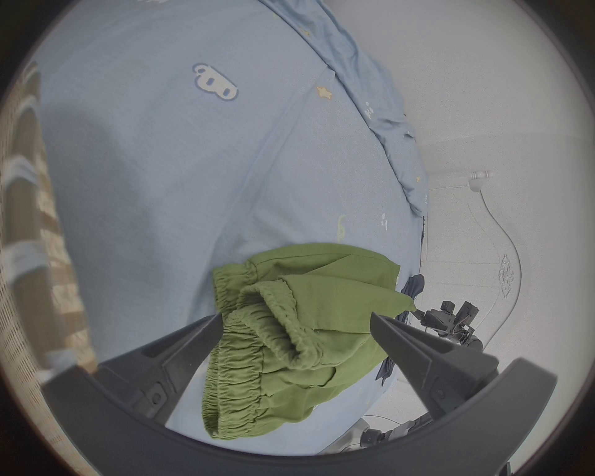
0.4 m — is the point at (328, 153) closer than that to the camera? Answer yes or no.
Yes.
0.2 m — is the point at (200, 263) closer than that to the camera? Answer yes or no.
Yes.
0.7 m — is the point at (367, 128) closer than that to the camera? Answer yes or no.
Yes.
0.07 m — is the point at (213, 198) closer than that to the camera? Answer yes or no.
No.
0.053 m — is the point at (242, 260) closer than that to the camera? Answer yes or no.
No.
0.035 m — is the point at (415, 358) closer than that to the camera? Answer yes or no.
No.
